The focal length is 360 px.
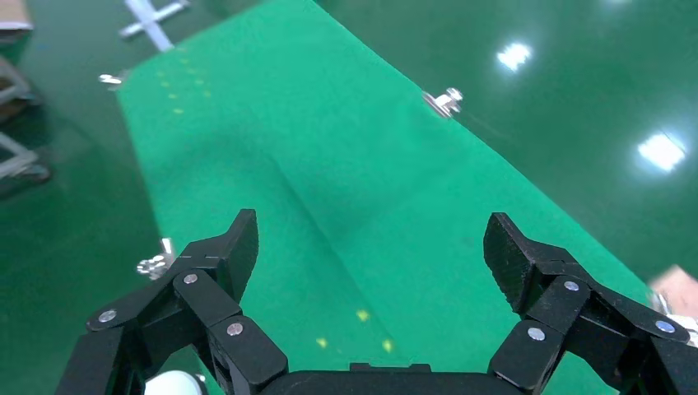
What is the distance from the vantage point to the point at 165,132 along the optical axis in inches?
36.06

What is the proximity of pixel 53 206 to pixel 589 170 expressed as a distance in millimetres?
2367

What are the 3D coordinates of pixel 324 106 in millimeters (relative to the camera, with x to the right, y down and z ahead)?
(-61, -217, 821)

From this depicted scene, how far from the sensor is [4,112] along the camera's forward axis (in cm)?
237.6

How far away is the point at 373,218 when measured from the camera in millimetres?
648

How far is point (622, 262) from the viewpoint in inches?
20.34

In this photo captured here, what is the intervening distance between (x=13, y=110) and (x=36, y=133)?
0.391 metres

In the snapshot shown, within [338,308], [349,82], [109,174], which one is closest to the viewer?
[338,308]

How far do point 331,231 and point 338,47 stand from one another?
51.3 centimetres

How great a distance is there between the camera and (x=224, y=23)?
1.102 meters

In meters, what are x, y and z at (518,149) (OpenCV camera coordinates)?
(0.303, -0.095, 0.649)

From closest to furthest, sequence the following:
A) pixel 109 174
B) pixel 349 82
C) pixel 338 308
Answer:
1. pixel 338 308
2. pixel 349 82
3. pixel 109 174

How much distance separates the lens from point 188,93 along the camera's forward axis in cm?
97.4

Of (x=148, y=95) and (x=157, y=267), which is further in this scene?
(x=148, y=95)

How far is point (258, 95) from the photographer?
89.6 centimetres

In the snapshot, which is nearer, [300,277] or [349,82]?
[300,277]

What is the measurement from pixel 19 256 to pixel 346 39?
1970 mm

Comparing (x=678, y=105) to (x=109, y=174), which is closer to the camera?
(x=678, y=105)

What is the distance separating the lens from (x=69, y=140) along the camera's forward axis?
2.135 m

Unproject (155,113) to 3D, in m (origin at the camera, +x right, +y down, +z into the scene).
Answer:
(-0.532, -0.237, 0.966)

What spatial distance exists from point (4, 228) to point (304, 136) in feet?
6.836

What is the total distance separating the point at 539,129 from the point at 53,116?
9.357 feet

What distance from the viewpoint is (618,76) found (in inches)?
26.41
